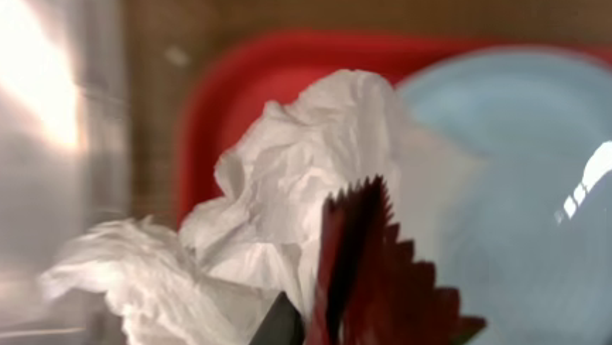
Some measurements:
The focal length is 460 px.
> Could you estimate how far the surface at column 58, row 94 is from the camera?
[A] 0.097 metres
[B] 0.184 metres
[B] 0.184 metres
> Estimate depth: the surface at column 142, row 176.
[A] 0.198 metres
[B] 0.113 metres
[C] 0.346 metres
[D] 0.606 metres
[A] 0.198 metres
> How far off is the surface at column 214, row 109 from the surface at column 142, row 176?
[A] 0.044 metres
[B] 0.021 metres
[A] 0.044 metres
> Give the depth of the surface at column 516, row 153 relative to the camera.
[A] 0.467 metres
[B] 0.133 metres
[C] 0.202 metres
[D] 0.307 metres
[C] 0.202 metres
